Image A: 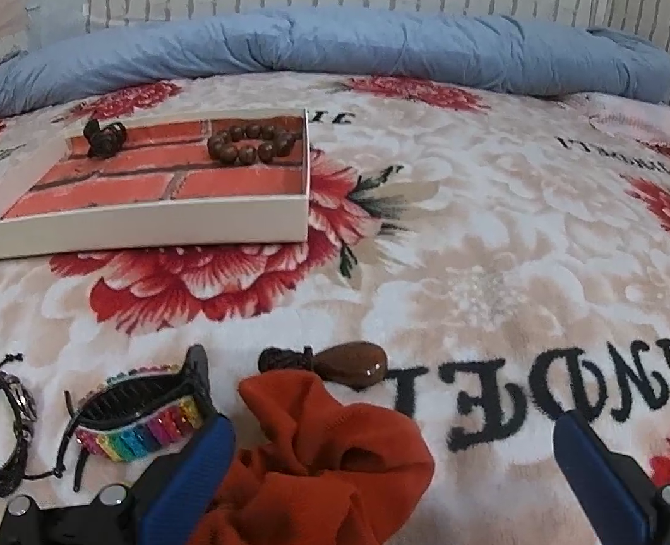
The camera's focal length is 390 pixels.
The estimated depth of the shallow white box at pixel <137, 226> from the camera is 24.3 centimetres.
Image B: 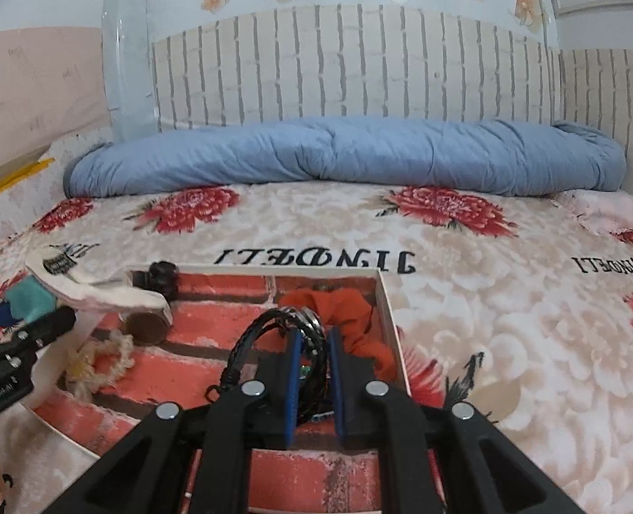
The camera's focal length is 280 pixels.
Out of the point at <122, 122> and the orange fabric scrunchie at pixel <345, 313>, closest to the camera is the orange fabric scrunchie at pixel <345, 313>.
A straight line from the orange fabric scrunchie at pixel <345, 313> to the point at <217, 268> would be 16.9 centimetres long.
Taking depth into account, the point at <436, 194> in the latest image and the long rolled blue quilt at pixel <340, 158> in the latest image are 24.3 centimetres apart.
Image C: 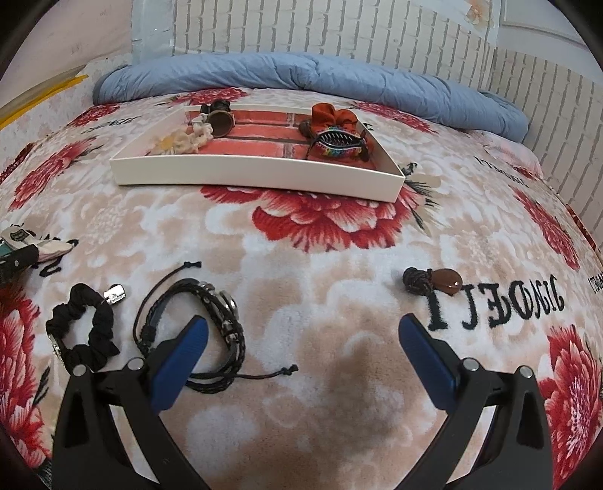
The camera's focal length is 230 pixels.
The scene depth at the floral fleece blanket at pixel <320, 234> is 19.5 centimetres.
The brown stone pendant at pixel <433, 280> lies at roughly 16.9 centimetres from the camera.
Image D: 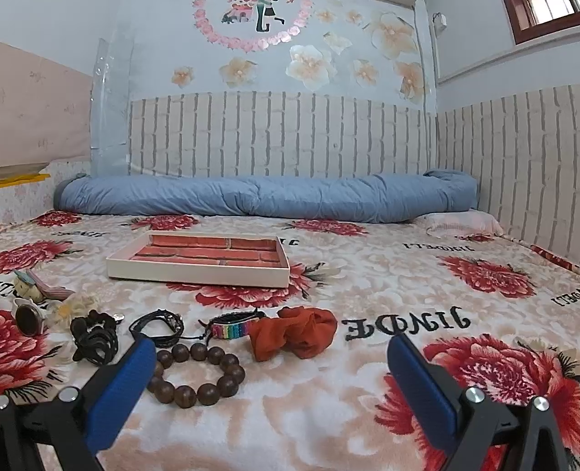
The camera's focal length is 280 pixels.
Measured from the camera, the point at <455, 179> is 110.3 centimetres away.
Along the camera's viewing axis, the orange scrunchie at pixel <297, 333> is 25.2 centimetres out.
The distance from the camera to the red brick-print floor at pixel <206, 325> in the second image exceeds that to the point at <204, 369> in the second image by 4.9 centimetres.
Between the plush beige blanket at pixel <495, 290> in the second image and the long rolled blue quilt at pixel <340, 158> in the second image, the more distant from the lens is the long rolled blue quilt.
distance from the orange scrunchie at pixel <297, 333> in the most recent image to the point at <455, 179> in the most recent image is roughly 118.7 centimetres
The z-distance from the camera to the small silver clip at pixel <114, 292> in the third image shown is 12.0 centimetres.
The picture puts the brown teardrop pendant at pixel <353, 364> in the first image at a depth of 17.9 centimetres.
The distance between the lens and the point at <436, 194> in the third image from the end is 60.5 centimetres.
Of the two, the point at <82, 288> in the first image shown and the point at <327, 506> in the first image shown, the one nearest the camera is the point at <327, 506> in the first image shown.
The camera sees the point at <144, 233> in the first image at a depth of 24.7 centimetres.
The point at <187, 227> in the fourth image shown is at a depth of 87.7 centimetres.
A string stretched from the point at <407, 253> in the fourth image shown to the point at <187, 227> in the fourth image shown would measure 67.3 centimetres.
